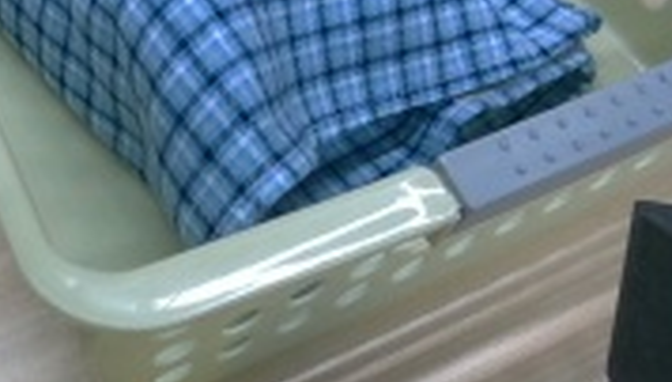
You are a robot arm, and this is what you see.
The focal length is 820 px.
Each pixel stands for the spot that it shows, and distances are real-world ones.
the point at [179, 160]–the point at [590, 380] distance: 11.6 centimetres
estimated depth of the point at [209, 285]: 11.8 centimetres
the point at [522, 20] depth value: 25.0 centimetres
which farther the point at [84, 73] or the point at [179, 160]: the point at [84, 73]
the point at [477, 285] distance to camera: 22.2 centimetres
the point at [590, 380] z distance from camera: 21.4 centimetres
